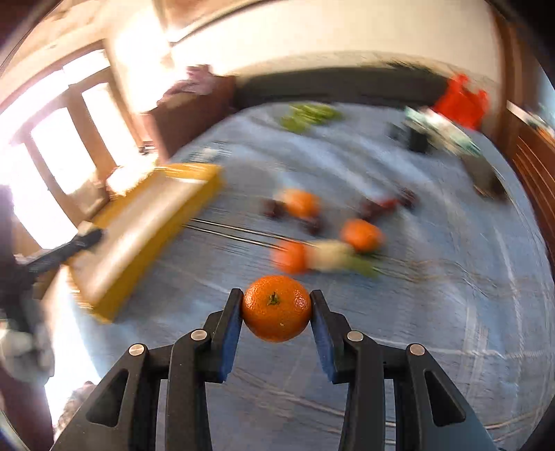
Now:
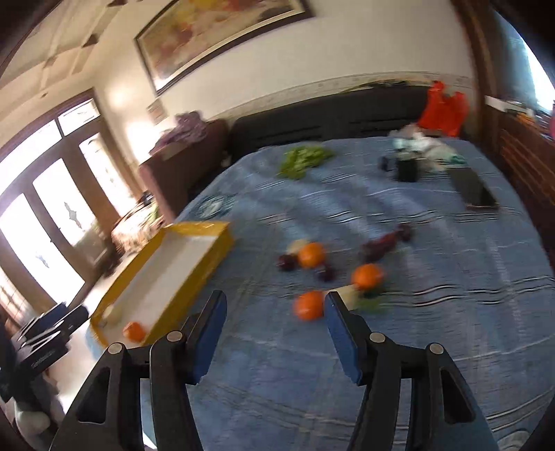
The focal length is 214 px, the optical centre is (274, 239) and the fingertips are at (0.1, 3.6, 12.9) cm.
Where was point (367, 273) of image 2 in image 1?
[361, 233]
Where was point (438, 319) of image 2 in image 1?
[434, 300]
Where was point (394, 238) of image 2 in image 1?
[395, 202]
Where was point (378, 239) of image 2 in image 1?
[378, 200]
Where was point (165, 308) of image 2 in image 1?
[142, 249]
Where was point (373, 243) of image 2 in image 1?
[371, 203]
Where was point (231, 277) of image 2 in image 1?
[216, 221]
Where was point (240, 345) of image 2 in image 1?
[209, 294]
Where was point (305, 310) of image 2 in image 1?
[287, 262]
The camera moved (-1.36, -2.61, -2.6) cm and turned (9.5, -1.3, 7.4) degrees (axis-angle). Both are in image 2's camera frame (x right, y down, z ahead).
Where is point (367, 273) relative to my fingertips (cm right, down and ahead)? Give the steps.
In image 1: (361, 233)
Lens distortion: too large to triangulate
Estimated depth ≈ 22.5 cm
Right of the camera ≈ 10.6 cm
Down from the camera ≈ 3.9 cm
Offset = (right, down, depth) − fingertips = (10.6, 3.9, 22.5) − (0.1, 3.6, 12.9) = (10.5, 0.3, 9.6) cm
Between the fingers? no
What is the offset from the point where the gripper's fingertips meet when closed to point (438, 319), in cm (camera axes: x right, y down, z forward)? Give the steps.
In image 1: (434, 300)
Lens distortion: too large to triangulate
Estimated depth ≈ 16.9 cm
Right of the camera ≈ 18.0 cm
Down from the camera ≈ 8.7 cm
Offset = (right, down, depth) − fingertips = (18.0, 8.7, 16.9) − (0.1, 3.6, 12.9) = (17.9, 5.1, 4.0) cm
Between the fingers? no
